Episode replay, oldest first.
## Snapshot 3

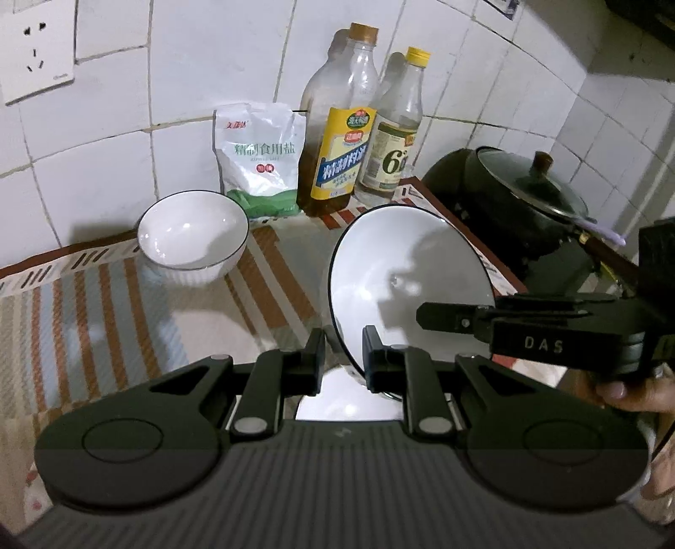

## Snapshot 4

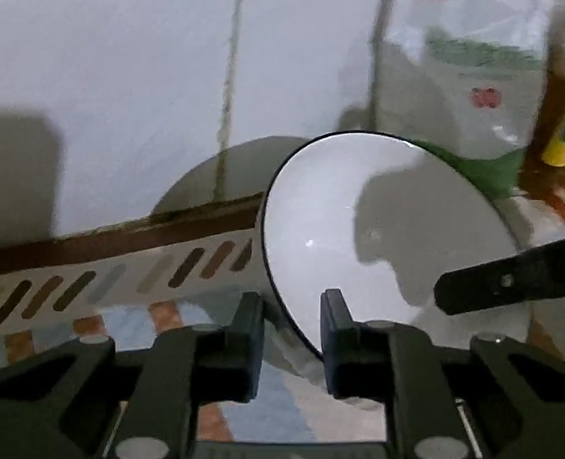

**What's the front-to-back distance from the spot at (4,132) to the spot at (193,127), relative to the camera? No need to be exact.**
About 5cm.

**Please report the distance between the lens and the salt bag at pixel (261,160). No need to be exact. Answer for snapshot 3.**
About 35cm.

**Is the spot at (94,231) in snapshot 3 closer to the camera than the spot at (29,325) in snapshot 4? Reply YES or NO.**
NO.

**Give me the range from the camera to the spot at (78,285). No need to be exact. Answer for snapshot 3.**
About 26cm.

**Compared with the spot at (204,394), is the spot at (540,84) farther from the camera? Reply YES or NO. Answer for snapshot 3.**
YES.

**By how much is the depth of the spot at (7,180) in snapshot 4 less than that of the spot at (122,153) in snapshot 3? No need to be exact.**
7cm.

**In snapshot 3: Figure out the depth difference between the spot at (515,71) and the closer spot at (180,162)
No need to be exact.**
About 18cm.

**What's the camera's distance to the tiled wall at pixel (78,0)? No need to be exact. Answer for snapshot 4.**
About 16cm.

